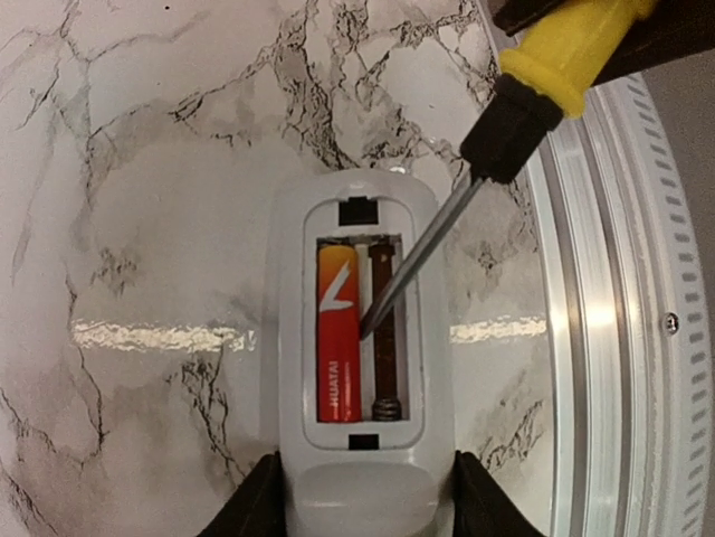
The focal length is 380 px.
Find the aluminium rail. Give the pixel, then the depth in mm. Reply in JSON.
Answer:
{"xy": [603, 336], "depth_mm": 131}

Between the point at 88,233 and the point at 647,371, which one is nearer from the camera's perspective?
the point at 88,233

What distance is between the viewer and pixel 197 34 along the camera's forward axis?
12.1cm

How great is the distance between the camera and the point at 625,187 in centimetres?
15.0

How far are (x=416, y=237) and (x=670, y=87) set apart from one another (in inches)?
10.39

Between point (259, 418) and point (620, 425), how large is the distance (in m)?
0.142

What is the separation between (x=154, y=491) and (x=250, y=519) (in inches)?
1.93

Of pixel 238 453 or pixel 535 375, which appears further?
pixel 535 375

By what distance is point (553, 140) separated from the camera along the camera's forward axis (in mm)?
146

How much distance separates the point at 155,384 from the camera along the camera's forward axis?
9.6 centimetres

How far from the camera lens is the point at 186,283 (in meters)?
0.104

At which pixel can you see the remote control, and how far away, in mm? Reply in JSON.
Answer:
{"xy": [293, 336], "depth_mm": 89}

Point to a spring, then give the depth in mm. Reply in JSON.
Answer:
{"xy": [385, 408], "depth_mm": 84}

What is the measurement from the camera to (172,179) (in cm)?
10.9

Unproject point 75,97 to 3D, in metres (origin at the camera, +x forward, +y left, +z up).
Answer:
(0.106, 0.112, 0.069)

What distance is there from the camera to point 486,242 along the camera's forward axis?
0.127m

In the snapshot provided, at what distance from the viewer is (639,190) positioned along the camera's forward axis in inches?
6.00

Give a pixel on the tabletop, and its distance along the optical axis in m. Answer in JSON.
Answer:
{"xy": [156, 147], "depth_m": 0.109}

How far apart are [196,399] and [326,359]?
0.045 meters

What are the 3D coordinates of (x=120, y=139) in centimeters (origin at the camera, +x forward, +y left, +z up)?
(10.7, 8.5, 4.8)

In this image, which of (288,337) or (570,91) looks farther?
(288,337)
